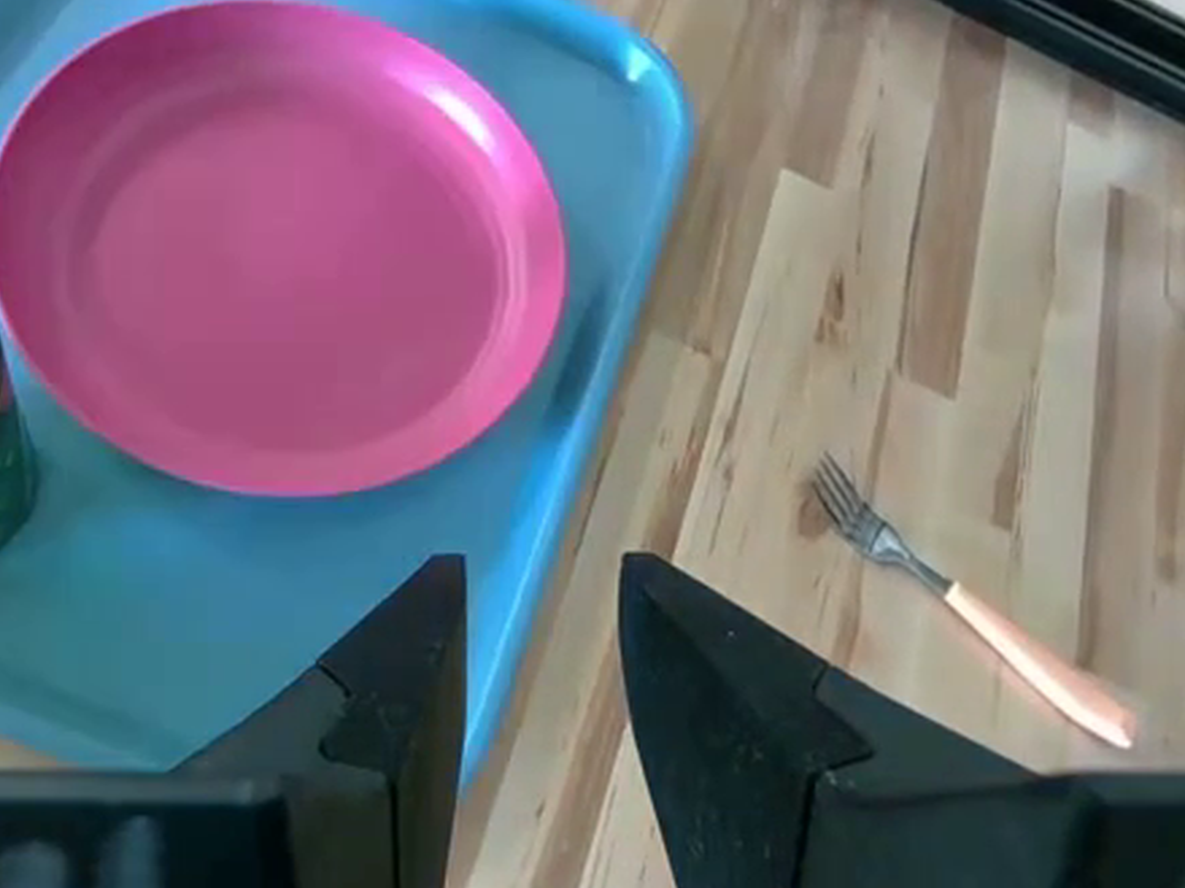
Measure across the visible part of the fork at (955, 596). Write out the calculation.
Physical span ≈ 20.5 cm
Opposite edges: (813, 479), (1133, 744)
Apparent span = sqrt((1133 - 813)^2 + (744 - 479)^2) = 415 px
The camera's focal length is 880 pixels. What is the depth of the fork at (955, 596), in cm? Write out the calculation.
Depth = focal length * physical span / apparent span = 880 * 20.5 / 415 = 43.5 cm
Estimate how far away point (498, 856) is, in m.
0.353
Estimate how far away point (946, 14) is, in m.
0.609
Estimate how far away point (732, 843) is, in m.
0.073
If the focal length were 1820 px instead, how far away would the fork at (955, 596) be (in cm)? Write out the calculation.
Depth = focal length * physical span / apparent span = 1820 * 20.5 / 415 = 89.9 cm
